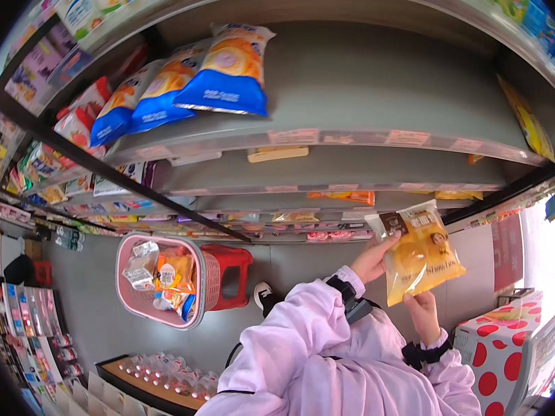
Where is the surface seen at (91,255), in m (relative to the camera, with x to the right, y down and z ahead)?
(-2.084, 0.542, 1.655)

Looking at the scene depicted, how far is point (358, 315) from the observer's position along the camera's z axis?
0.333 m

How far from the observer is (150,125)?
0.745 feet

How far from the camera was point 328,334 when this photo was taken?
10.72 inches

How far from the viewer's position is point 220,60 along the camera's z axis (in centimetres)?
19.5

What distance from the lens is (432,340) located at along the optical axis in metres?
0.259

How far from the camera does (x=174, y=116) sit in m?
0.222

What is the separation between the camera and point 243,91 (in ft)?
0.700

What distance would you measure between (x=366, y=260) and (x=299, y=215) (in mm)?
355

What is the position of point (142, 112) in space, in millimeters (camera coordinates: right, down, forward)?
(-180, -124, 219)

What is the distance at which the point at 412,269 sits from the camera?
0.323 meters

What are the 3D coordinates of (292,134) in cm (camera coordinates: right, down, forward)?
(1.6, -8.1, 22.6)

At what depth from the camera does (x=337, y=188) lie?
38.9 centimetres
